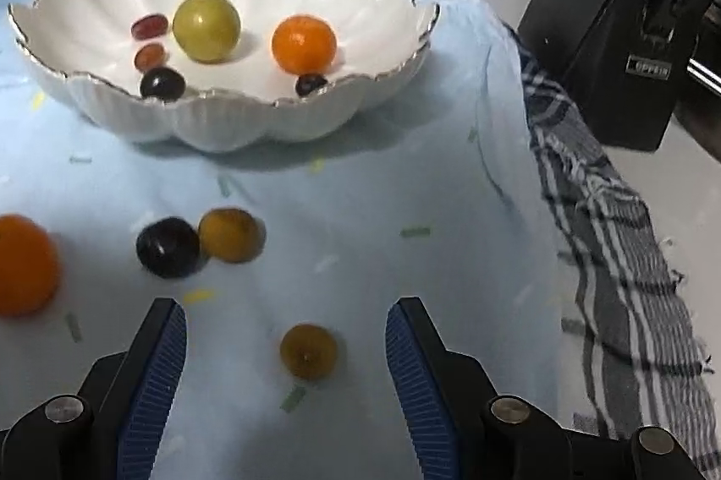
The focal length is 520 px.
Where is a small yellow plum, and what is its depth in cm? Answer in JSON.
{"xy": [308, 351], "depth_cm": 18.8}
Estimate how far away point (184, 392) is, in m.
0.183
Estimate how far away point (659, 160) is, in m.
0.329
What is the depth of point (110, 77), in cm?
33.7
